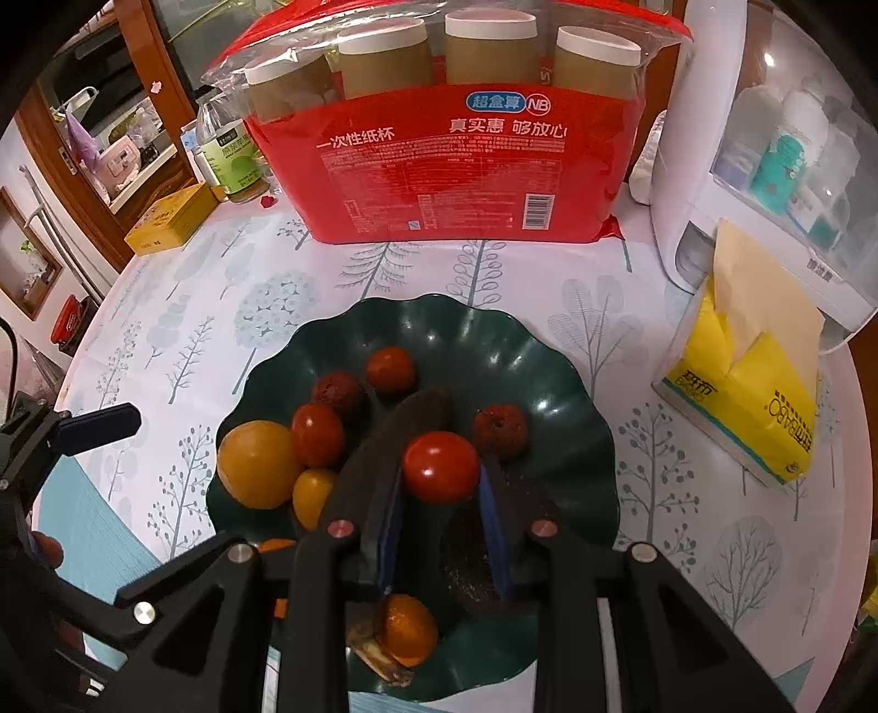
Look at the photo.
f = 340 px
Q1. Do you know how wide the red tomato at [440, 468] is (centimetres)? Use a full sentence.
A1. The width of the red tomato at [440, 468] is 2.7 centimetres.

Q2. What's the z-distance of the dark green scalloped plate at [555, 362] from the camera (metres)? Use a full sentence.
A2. Measured from the camera, the dark green scalloped plate at [555, 362] is 0.183 metres away.

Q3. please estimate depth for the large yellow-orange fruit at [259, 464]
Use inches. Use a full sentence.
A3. The camera sees the large yellow-orange fruit at [259, 464] at a depth of 6.0 inches.

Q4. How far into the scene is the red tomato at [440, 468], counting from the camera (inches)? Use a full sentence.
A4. In camera coordinates, the red tomato at [440, 468] has a depth of 4.3 inches.

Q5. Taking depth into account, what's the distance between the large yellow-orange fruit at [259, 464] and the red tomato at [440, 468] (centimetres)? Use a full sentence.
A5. As the crow flies, the large yellow-orange fruit at [259, 464] to the red tomato at [440, 468] is 10.4 centimetres.

